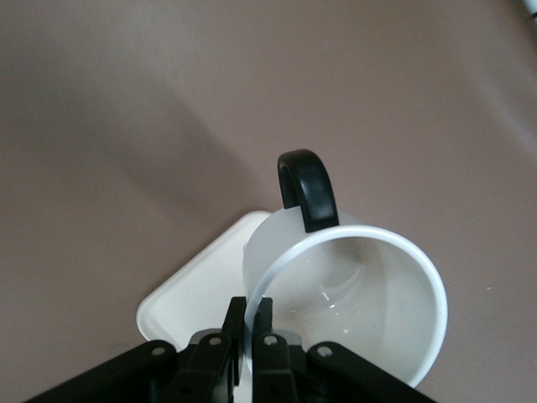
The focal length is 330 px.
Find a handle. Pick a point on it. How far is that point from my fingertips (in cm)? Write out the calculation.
Where the fingertips would meet: at (250, 328), depth ≈ 16.4 cm
Handle: at (307, 191), depth ≈ 14.1 cm
Ahead = object depth - fingertip depth = 14.1 - 16.4 = -2.3 cm
Right of the fingertips ≈ 2.6 cm
Down from the fingertips ≈ -6.8 cm
Total distance = √(ahead² + right² + down²) = √((-2.3)² + 2.6² + (-6.8)²) = 7.6 cm
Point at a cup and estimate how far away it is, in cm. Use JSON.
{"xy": [369, 293], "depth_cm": 20.8}
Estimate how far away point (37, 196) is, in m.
0.379
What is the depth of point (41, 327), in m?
0.395
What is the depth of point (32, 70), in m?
0.364
